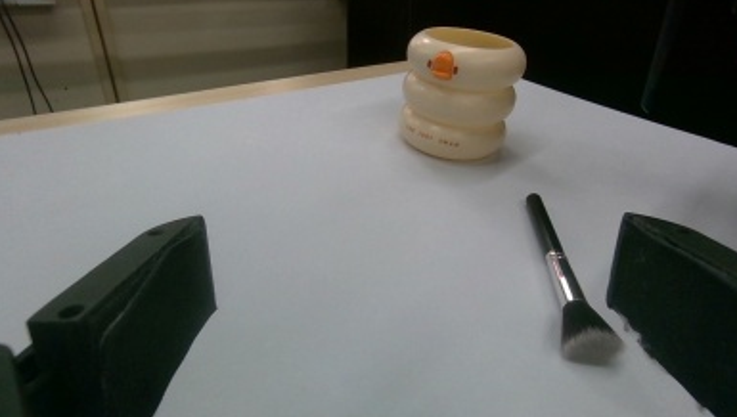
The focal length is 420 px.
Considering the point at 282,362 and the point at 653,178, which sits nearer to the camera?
the point at 282,362

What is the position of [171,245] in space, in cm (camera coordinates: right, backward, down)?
(-3.4, -7.1, 0.6)

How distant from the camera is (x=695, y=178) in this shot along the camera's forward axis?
38.9cm

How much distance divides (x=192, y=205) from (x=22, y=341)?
0.12 metres

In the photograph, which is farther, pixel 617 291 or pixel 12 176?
pixel 12 176

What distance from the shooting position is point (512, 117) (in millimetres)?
485

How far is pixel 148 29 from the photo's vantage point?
1336mm

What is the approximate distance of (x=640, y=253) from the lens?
0.08 m

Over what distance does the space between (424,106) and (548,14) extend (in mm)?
949

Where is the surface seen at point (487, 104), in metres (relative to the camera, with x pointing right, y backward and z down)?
(0.099, -0.345, -0.087)

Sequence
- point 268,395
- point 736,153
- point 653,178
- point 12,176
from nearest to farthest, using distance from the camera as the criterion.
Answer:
point 268,395, point 12,176, point 653,178, point 736,153

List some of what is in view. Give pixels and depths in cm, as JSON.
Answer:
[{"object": "brush", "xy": [565, 284], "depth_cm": 23.9}, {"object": "holder", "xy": [460, 92], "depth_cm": 34.0}]

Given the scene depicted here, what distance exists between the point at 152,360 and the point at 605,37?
1.17 m

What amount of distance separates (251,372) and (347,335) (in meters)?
0.05

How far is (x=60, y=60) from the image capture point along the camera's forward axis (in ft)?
3.94

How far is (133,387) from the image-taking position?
61mm

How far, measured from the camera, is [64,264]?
0.23 meters

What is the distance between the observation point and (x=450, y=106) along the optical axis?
34.5cm
